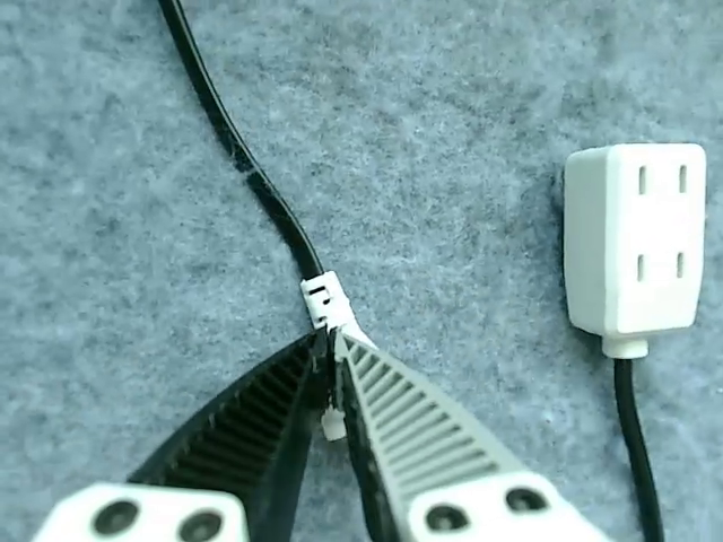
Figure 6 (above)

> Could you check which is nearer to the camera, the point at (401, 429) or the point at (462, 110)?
The point at (401, 429) is closer to the camera.
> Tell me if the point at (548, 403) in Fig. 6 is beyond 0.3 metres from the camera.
no
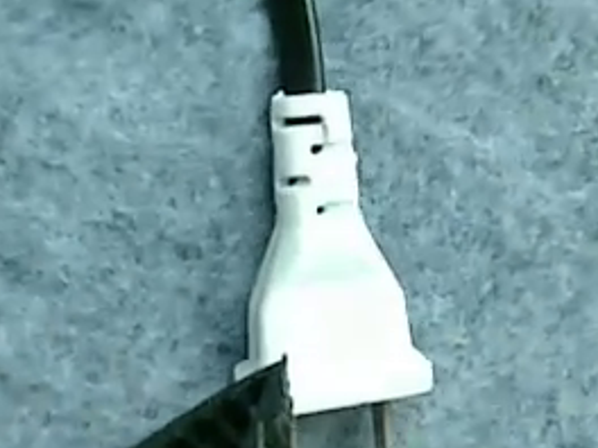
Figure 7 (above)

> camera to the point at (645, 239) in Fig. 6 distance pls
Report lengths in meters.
Roughly 0.125 metres.
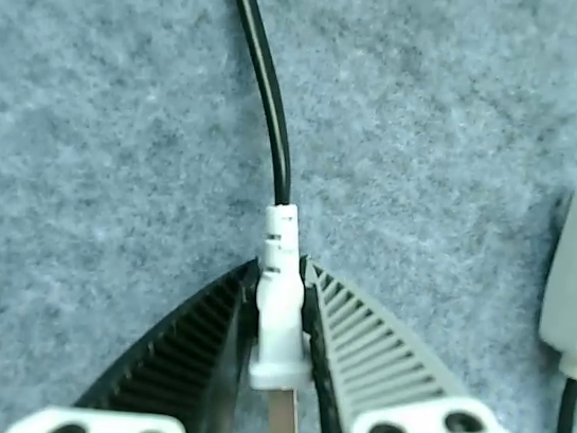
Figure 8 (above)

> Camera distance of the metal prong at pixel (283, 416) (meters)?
0.112 metres, roughly.
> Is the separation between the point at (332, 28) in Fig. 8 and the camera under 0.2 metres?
yes
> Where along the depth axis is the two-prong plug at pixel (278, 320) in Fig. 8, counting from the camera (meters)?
0.114 metres from the camera.
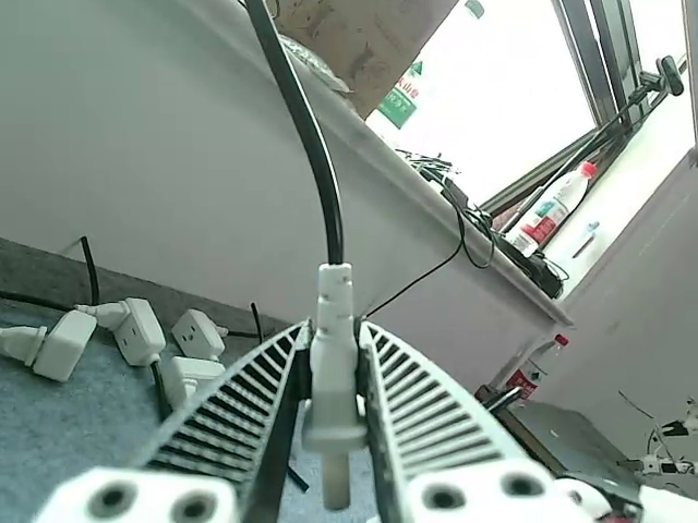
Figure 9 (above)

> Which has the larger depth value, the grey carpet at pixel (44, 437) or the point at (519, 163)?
Farther: the point at (519, 163)
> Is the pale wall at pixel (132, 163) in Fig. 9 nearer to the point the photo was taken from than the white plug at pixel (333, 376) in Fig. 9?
no
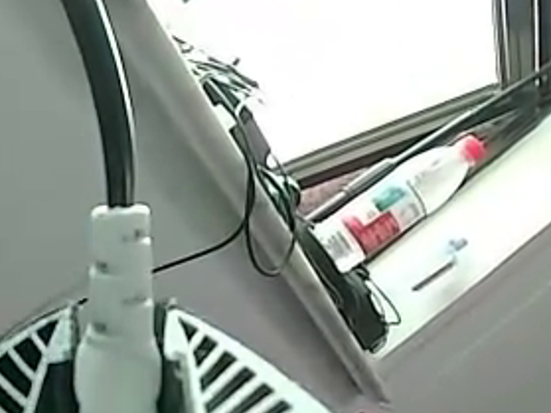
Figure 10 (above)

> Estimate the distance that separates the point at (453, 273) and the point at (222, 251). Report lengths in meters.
0.855 metres
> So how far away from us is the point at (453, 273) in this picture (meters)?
1.641 metres from the camera.
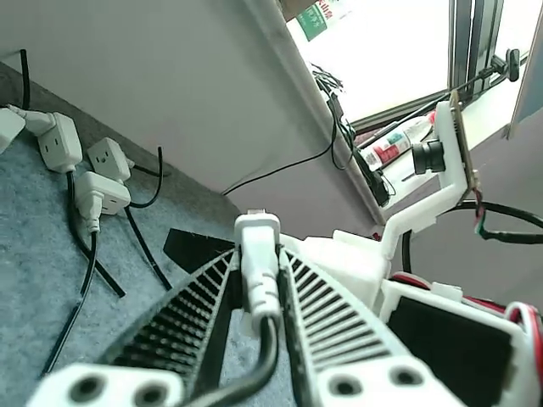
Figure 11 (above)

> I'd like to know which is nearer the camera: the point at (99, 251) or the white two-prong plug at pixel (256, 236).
Closer: the white two-prong plug at pixel (256, 236)
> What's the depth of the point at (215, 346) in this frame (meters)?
The camera is 0.096 metres from the point at (215, 346).
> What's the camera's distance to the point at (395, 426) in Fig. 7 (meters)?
Estimated at 0.136 metres.
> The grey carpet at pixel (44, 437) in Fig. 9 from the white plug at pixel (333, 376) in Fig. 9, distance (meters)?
Looks like 0.229 metres.
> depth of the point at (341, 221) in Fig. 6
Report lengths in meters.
It's about 0.131 metres away.
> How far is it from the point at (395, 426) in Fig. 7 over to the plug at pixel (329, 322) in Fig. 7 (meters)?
Estimated: 0.021 metres.
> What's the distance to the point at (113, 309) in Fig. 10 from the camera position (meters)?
0.118 metres or so.
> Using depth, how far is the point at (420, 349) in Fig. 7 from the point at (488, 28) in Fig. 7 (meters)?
That's roughly 0.043 metres.
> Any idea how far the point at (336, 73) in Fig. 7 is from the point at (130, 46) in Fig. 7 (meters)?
Best guess: 0.025 metres.
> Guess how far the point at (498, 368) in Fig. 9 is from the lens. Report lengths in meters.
Somewhere near 1.387 metres.
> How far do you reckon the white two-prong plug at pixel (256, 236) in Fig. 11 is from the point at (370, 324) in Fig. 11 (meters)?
roughly 0.051 metres
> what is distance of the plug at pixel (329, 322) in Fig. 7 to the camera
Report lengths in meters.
It's roughly 0.125 metres from the lens.
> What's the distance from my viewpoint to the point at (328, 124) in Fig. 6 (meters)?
Close to 0.130 metres.
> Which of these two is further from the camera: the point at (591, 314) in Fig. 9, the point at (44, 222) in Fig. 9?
Looks like the point at (591, 314) in Fig. 9.
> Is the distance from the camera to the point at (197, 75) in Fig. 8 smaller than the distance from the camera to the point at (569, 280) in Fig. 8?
yes
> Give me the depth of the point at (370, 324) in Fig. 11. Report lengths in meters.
The camera is 0.092 metres from the point at (370, 324) in Fig. 11.
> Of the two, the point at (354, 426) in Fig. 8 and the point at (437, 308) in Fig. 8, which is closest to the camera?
The closer one is the point at (354, 426) in Fig. 8.
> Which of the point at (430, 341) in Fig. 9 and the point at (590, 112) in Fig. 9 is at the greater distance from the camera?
Probably the point at (590, 112) in Fig. 9.
